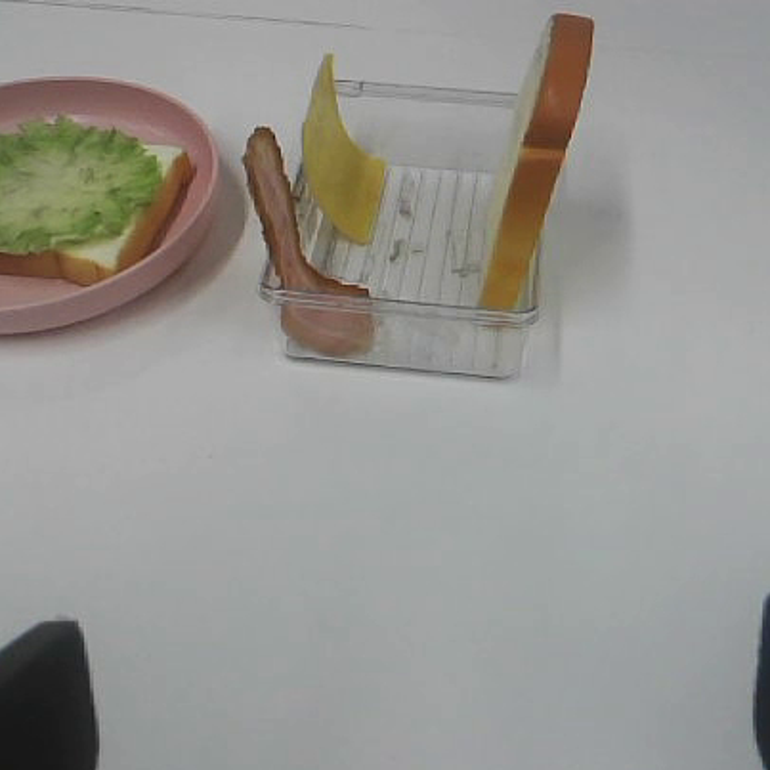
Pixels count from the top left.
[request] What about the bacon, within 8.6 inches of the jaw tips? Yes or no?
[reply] no
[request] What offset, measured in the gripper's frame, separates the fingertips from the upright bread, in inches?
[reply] Shift 2.5 inches to the right, 1.1 inches up and 13.3 inches forward.
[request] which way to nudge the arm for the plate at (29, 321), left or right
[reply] Left, no doubt.
